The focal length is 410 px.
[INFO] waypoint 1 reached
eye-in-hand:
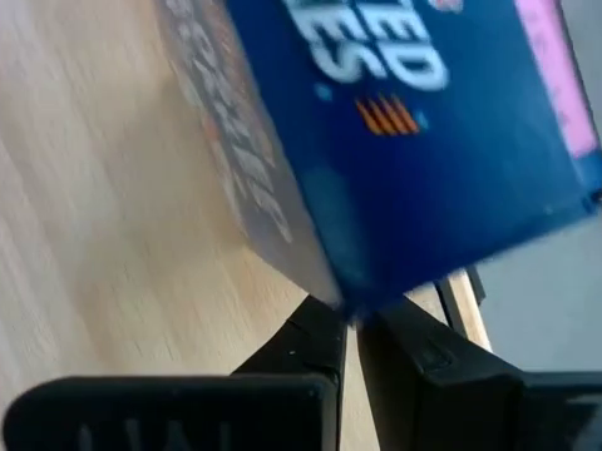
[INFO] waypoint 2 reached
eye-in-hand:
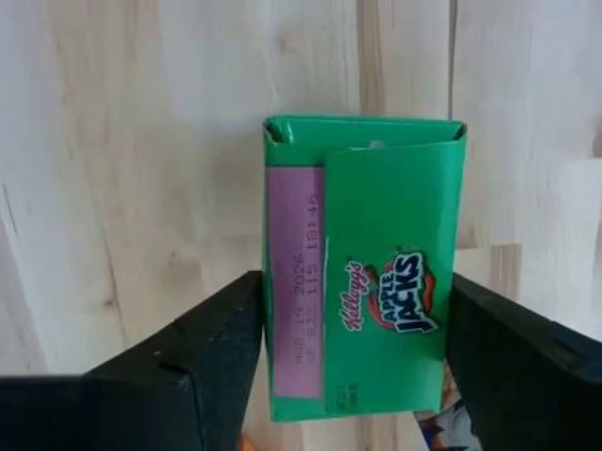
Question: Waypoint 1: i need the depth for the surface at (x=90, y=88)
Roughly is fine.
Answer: 151 mm.

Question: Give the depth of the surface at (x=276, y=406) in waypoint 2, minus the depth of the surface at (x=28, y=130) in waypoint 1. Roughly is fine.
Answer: -49 mm.

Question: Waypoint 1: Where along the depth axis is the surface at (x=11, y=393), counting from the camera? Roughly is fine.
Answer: 147 mm.

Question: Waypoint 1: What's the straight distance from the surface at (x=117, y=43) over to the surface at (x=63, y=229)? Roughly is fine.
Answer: 71 mm.

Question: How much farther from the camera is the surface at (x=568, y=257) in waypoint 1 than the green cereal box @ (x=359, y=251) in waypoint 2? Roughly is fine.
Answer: 1207 mm.

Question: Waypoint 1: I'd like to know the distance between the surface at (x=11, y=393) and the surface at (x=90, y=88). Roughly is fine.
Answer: 111 mm.

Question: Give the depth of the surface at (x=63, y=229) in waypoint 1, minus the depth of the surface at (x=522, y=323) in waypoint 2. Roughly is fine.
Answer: 77 mm.

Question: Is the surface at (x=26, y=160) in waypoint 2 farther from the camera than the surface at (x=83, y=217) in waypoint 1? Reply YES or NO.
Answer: YES.

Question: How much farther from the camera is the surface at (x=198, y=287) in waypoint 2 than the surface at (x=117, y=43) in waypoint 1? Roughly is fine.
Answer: 64 mm.

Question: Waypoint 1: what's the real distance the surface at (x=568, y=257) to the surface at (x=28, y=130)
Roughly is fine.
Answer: 1512 mm.

